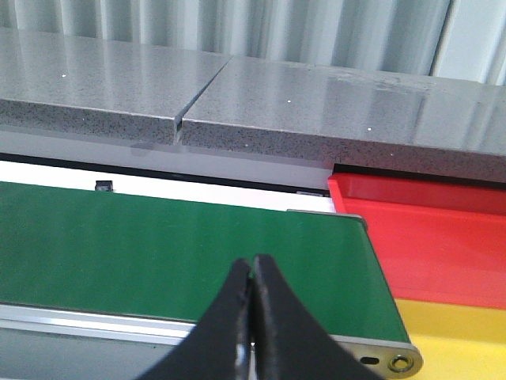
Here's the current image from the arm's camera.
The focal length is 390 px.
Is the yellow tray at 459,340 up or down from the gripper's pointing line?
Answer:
down
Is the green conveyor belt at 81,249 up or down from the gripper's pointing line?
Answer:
down
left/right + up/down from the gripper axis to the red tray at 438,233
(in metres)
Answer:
right: 0.230, down: 0.164
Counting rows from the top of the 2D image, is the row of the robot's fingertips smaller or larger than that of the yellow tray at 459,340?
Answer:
smaller
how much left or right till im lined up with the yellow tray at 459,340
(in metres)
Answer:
right: 0.176
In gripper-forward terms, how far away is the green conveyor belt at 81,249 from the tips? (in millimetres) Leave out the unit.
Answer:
162
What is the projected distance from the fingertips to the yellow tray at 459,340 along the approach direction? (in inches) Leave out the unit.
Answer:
6.8
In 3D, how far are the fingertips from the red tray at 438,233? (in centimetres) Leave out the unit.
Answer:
44.4
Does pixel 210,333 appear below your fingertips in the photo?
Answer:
yes
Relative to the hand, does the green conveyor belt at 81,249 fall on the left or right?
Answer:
left
